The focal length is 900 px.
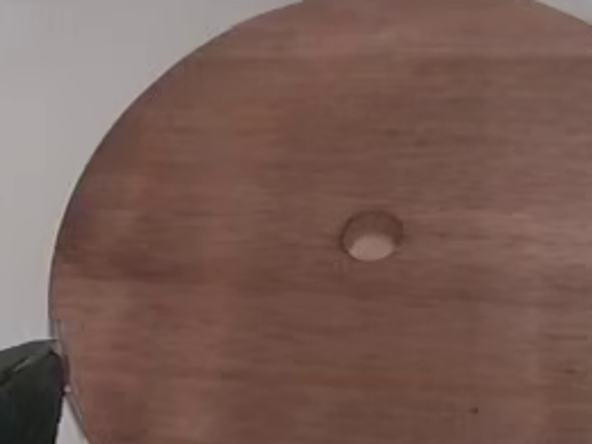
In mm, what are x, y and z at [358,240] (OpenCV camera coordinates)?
(13, 4, 188)

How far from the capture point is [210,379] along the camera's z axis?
0.587 feet

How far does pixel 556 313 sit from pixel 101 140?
0.114 metres

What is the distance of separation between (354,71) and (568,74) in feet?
0.157

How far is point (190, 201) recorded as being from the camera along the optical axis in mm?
203

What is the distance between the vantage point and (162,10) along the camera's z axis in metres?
0.254

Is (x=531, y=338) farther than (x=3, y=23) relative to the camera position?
No

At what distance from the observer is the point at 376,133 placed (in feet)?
0.660

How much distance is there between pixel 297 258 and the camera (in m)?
0.189

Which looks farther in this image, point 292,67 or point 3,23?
point 3,23

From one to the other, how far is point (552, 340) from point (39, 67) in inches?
6.34

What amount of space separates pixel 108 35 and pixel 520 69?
0.379ft

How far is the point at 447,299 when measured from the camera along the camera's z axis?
0.579 ft

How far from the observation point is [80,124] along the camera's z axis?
0.786 feet

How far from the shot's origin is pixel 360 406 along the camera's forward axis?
0.554 feet

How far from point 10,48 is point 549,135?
0.155 m

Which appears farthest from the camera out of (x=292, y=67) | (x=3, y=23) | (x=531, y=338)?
(x=3, y=23)

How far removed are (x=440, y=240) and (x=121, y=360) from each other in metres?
0.070

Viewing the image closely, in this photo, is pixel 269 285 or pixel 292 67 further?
pixel 292 67

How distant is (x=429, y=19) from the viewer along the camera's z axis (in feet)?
0.707

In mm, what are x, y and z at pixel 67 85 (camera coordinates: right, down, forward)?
(-62, -37, 248)

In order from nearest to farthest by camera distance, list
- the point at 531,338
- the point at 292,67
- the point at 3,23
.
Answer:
the point at 531,338 → the point at 292,67 → the point at 3,23

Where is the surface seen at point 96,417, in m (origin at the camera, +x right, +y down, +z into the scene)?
(-0.040, 0.040, 0.180)
